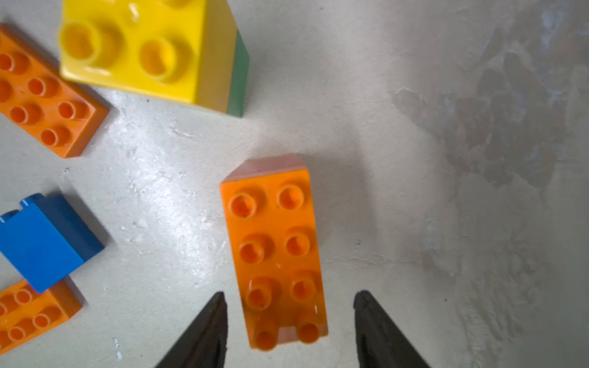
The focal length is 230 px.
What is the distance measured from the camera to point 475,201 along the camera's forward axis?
155 millimetres

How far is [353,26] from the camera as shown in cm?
12.9

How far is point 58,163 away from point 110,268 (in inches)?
2.53

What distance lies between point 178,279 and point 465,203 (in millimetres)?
189

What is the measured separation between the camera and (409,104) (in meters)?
0.14

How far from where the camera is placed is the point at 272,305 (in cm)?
9.3

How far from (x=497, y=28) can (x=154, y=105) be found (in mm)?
200

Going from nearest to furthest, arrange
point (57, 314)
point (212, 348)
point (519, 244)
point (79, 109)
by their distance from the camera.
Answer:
point (212, 348) → point (79, 109) → point (57, 314) → point (519, 244)

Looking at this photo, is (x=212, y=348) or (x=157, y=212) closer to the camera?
(x=212, y=348)

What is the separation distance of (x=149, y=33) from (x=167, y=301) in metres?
0.15

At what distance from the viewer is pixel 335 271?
0.16 meters

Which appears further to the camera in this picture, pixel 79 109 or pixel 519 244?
pixel 519 244

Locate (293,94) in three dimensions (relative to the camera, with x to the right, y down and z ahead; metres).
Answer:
(-0.001, -0.048, 0.133)

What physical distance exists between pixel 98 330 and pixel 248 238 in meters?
0.15

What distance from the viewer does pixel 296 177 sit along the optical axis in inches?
3.34

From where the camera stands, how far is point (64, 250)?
126mm

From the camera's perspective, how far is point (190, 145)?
13.5 cm

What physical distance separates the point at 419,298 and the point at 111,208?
0.20 m

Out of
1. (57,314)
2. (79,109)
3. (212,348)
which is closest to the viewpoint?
(212,348)

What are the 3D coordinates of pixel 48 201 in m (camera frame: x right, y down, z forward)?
(-0.134, 0.009, 0.126)

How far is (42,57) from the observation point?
119mm

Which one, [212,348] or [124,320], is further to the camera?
[124,320]

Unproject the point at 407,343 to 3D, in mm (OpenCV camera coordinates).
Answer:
(33, 43, 71)
